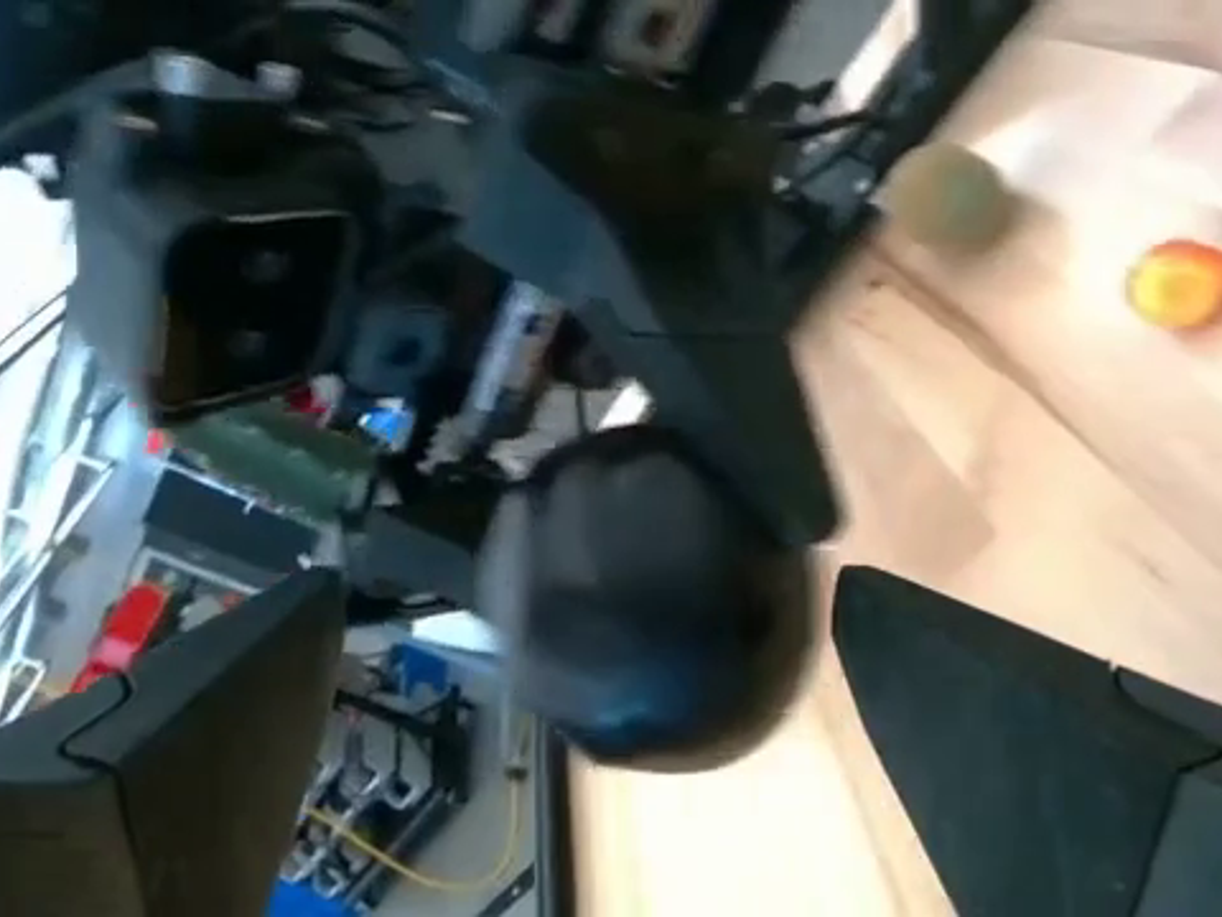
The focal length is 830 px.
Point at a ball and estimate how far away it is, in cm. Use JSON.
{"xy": [655, 599], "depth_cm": 11.8}
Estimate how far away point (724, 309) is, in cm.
13.6
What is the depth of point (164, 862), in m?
0.06
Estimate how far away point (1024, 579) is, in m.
0.32
